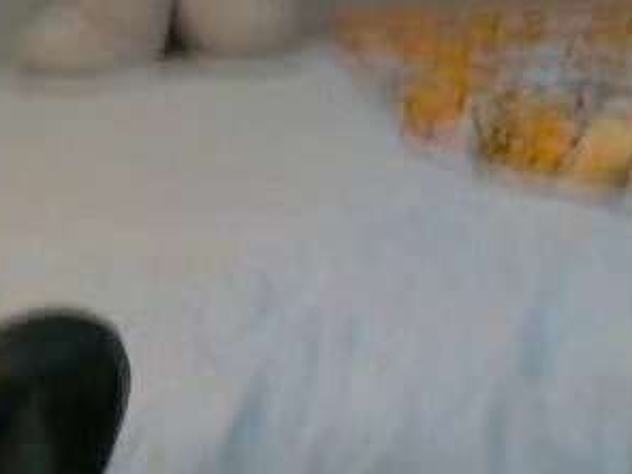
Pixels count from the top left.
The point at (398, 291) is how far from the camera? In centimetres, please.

61.9cm

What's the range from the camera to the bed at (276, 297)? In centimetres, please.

61.8cm

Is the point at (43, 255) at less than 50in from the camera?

yes

